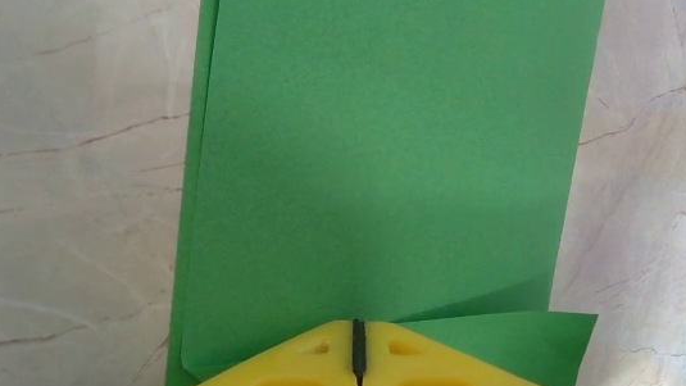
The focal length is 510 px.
The end effector points straight at the paper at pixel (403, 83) after shifting 0.8 cm right and 4.4 cm up.
The forward distance from the fingertips along the gripper's axis to the paper is 2.1 cm.
